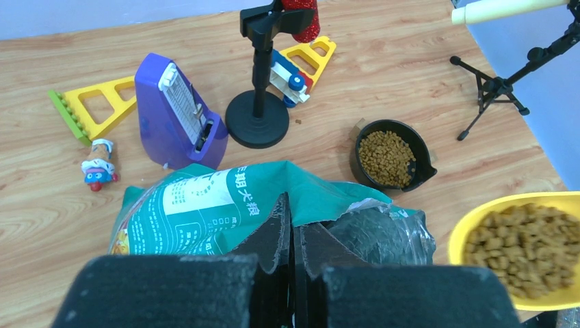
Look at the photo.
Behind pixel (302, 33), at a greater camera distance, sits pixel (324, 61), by 196 mm.
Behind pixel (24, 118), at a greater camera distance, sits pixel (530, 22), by 149 mm.
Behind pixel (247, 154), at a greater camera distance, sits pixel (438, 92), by 109 mm.
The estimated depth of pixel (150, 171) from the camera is 460 mm.
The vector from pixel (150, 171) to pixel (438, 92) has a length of 563 mm.
